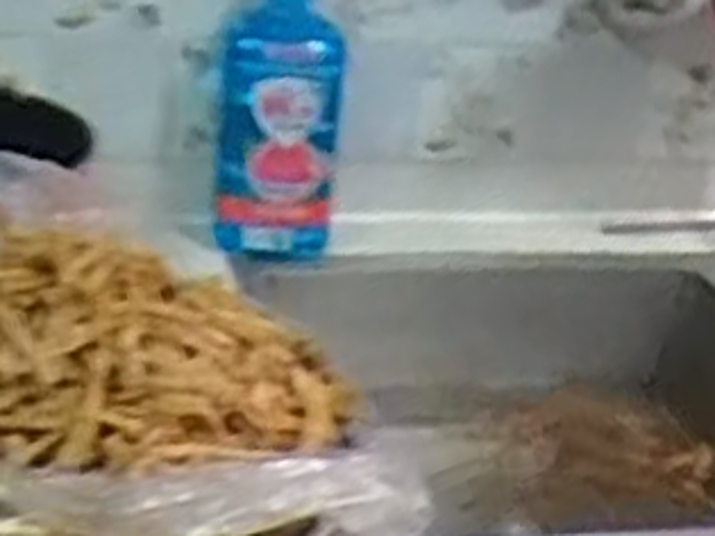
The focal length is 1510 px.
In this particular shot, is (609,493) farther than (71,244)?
Yes

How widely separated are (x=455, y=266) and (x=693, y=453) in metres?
0.249

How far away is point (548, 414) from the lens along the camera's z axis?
3.959 ft

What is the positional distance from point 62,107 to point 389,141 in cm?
27.5

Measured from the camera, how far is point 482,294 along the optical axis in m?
1.266

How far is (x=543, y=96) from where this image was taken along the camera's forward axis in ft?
4.171

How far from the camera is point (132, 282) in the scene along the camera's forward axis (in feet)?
2.499

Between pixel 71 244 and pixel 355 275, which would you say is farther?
pixel 355 275

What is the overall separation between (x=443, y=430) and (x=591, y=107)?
31.2 centimetres

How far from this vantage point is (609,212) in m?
1.303

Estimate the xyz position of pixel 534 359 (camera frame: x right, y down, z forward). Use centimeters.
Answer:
(14.7, 7.7, 126.2)

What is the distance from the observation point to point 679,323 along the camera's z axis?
128.3cm

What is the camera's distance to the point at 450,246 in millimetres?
1263

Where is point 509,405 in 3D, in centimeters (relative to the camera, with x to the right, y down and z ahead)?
(12.3, 11.1, 122.6)

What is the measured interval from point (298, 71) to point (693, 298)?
15.62 inches

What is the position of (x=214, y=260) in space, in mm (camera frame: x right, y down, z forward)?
(-114, -6, 1203)

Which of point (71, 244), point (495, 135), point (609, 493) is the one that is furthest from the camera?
point (495, 135)

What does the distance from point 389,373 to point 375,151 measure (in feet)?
0.589

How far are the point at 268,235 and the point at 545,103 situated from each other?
27.1cm

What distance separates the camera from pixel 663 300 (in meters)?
1.285

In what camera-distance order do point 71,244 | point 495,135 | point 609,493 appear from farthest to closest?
1. point 495,135
2. point 609,493
3. point 71,244

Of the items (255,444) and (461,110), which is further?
(461,110)

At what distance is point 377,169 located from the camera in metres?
1.214
